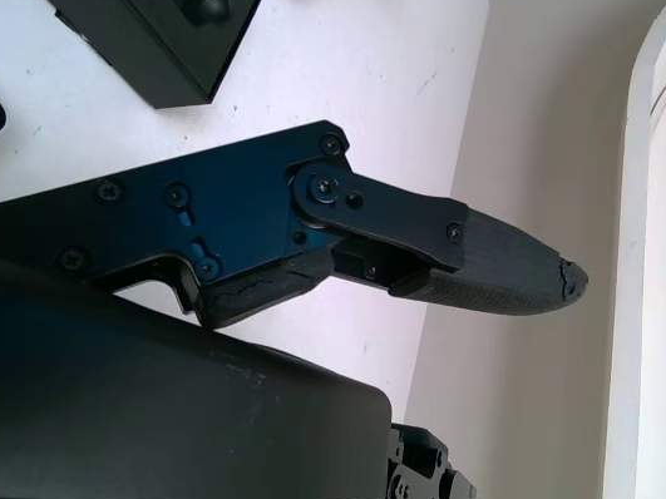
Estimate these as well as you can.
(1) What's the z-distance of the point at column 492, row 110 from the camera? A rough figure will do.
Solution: 83 cm.
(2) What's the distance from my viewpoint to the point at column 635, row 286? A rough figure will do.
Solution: 54 cm.
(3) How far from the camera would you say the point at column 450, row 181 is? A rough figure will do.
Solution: 80 cm.
